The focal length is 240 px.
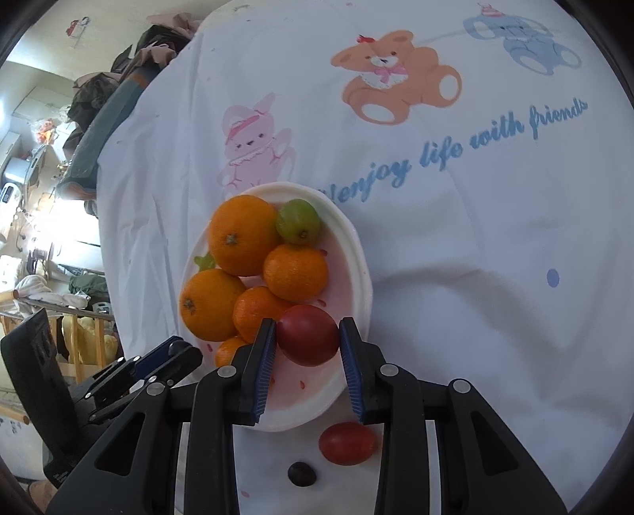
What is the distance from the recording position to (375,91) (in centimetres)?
16.1

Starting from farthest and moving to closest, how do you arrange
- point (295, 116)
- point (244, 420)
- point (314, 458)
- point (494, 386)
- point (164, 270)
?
point (164, 270) > point (295, 116) > point (314, 458) > point (494, 386) > point (244, 420)

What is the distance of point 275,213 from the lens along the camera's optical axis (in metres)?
0.179

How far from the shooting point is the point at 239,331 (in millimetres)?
169

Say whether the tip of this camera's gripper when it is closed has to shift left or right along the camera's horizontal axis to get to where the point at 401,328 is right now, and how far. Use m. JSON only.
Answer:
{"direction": "right", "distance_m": 0.053}

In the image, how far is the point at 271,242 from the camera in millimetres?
170

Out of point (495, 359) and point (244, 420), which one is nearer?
point (244, 420)

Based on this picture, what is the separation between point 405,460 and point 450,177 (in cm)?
14.6

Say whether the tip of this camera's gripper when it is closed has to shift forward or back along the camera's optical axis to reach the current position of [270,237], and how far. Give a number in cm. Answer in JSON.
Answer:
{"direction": "forward", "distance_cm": 4.0}

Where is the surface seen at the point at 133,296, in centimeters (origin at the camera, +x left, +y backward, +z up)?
(26.9, -30.7, -5.1)

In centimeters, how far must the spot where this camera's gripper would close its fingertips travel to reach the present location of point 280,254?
5.4

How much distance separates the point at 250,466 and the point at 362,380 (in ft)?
0.633

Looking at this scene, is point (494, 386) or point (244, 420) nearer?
point (244, 420)

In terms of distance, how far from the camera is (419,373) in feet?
0.389

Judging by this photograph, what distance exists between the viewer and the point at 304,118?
0.199 metres

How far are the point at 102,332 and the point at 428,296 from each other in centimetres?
176.9

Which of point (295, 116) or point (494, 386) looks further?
point (295, 116)

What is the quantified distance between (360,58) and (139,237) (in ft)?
1.308

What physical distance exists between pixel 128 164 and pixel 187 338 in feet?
1.226

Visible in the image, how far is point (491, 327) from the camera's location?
10.1 cm

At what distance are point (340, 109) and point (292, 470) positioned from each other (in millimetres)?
298

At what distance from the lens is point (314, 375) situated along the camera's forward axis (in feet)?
0.510

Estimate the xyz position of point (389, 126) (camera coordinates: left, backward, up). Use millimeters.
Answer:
(-60, -152, 100)

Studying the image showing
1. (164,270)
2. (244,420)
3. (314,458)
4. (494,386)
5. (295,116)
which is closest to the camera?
(244,420)

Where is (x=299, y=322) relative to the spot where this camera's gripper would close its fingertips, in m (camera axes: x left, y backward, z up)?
(0.005, 0.021, 0.010)

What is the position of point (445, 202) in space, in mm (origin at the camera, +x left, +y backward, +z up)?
(-82, -126, 36)

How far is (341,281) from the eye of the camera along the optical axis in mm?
155
